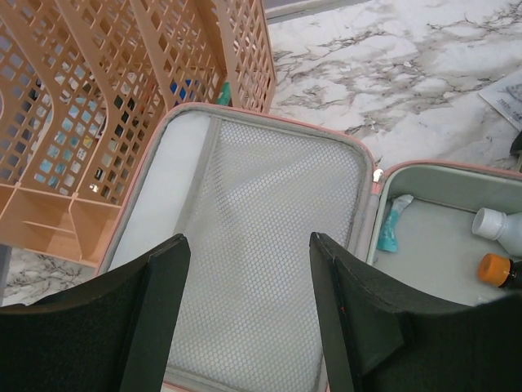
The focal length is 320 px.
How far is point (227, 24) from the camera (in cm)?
27.9
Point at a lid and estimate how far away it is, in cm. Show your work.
Pixel: (493, 267)
Edge pixels: (489, 283), (498, 256)
Apparent span = √((498 − 489)² + (283 − 256)²) = 28 px
Real span ≈ 2.8 cm
Distance = focal length × real span ÷ apparent span = 320 × 2.8 ÷ 28 = 32.0 cm
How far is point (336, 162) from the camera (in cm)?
30.2
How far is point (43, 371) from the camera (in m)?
0.055
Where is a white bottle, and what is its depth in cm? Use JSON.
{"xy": [493, 224], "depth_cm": 30.9}
